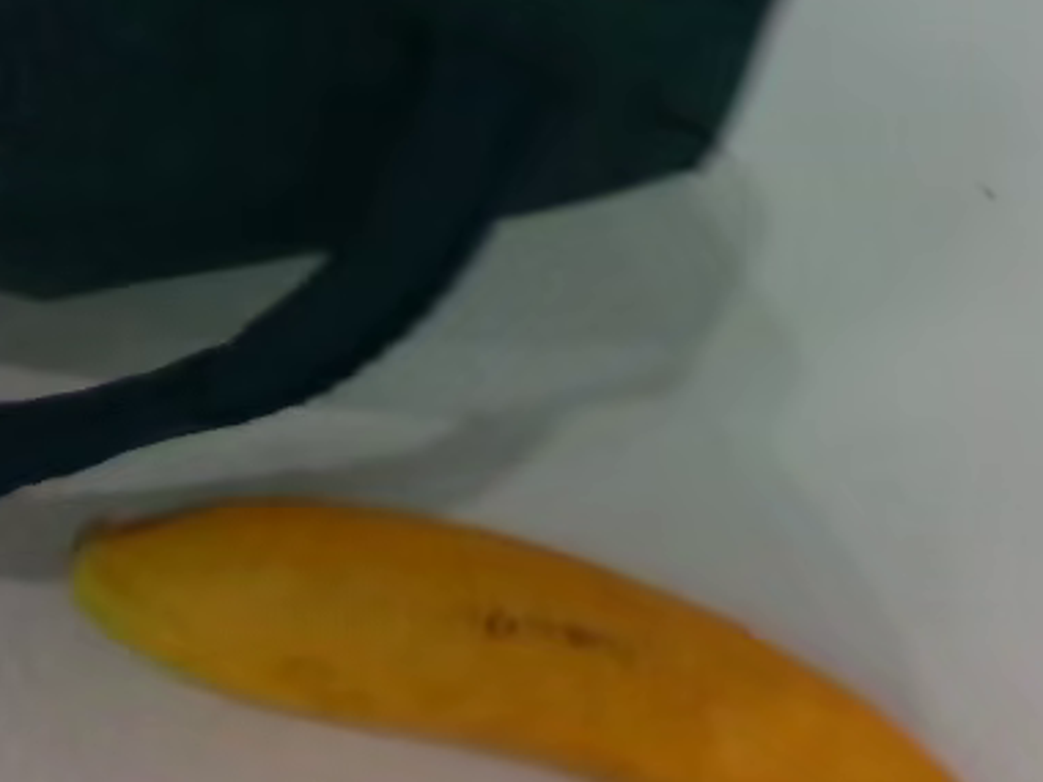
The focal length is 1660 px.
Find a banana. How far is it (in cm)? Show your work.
Pixel: (333, 613)
Edges: (540, 761), (611, 571)
Apparent size = √((611 − 540)² + (761 − 571)²) = 203 px
Real size ≈ 3.4 cm
Depth = focal length × real size ÷ apparent size = 1660 × 3.4 ÷ 203 = 27.8 cm
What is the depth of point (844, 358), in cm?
35.3
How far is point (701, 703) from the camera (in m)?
0.283
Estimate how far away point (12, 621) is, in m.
0.269
